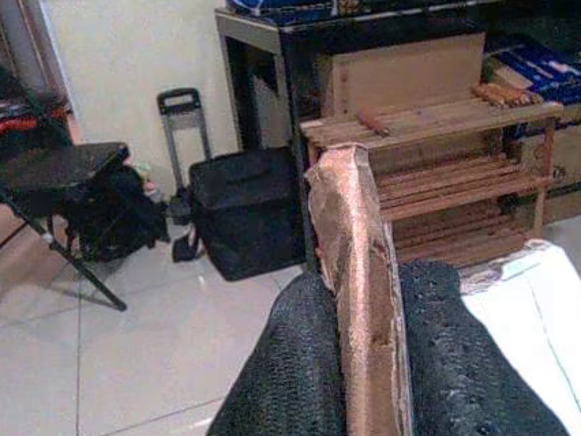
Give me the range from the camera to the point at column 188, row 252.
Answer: From the lens, the point at column 188, row 252 is about 174.3 cm away.
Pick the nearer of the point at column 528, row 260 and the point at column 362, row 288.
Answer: Between the point at column 528, row 260 and the point at column 362, row 288, the lens is nearest to the point at column 362, row 288.
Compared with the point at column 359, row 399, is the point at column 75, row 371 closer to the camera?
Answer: nope
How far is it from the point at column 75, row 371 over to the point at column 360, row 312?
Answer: The distance of the point at column 75, row 371 from the point at column 360, row 312 is about 138.5 cm.
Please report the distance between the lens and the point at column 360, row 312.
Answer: Measured from the camera, the point at column 360, row 312 is 7.1 cm away.
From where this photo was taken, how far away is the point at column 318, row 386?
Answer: The point at column 318, row 386 is at a depth of 6.2 cm.
